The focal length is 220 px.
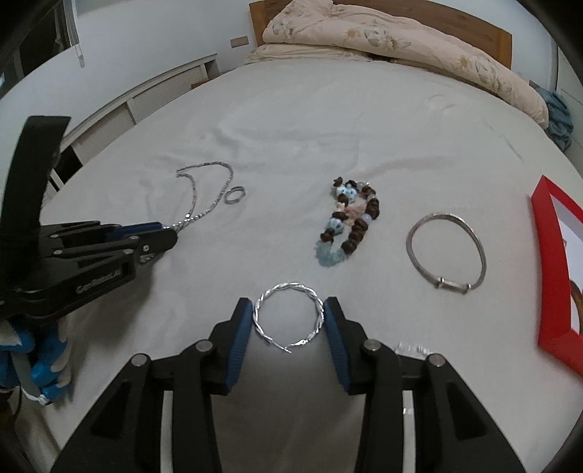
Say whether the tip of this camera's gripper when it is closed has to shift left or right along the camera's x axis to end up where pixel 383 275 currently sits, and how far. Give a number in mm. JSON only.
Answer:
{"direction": "right", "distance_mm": 57}

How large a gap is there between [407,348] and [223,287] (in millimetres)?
116

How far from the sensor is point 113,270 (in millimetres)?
98

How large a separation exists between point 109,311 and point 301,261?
162 mm

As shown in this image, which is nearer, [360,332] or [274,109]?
[360,332]

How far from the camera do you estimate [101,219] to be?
0.712 feet

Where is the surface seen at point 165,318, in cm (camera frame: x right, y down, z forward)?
(-8.2, 4.9, 12.8)

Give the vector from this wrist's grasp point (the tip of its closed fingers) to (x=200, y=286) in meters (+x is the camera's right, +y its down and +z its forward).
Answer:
(-0.060, -0.009, 0.011)

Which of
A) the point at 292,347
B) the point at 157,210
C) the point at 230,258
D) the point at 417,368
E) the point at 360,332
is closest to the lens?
the point at 417,368

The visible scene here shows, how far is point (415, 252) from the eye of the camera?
0.134m

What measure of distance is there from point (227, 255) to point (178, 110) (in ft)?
1.907

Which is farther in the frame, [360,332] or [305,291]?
[305,291]

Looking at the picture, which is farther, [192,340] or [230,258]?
[230,258]

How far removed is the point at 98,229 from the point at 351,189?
211mm

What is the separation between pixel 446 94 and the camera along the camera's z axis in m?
0.396

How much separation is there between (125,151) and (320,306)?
0.523 metres

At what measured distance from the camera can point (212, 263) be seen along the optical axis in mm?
151

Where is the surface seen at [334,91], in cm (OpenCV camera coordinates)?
(9.6, -32.1, 37.8)

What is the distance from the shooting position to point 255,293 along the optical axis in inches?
5.22

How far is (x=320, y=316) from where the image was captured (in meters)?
0.119

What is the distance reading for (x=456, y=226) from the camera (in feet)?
0.464

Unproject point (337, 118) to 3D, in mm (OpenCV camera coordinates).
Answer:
(70, -181, 276)

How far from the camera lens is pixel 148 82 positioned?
0.933 metres

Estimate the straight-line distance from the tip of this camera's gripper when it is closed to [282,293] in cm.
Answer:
0.9

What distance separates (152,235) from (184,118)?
40.7 cm

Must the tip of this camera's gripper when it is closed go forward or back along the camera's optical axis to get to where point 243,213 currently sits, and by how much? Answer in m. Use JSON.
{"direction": "forward", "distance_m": 0.048}

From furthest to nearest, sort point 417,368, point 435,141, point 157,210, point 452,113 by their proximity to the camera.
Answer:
point 452,113 > point 435,141 > point 157,210 > point 417,368
